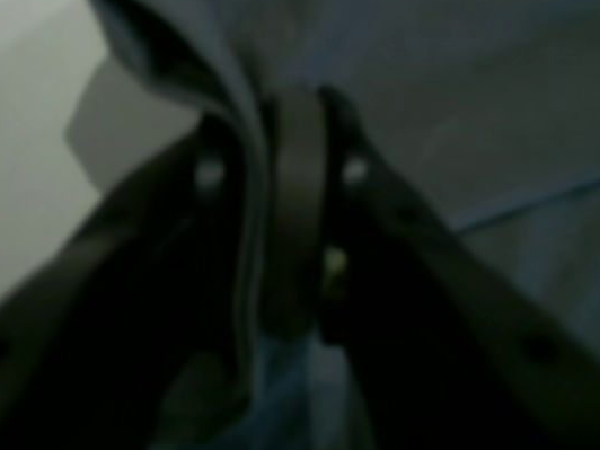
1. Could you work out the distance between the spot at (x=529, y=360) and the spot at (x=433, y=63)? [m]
0.093 metres
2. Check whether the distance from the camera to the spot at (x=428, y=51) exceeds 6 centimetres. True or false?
true
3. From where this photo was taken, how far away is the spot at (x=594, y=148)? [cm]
15.9 centimetres
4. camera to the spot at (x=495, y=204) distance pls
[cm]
15.1 centimetres
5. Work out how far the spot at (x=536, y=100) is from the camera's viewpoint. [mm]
154 millimetres
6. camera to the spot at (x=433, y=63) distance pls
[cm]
14.2 centimetres
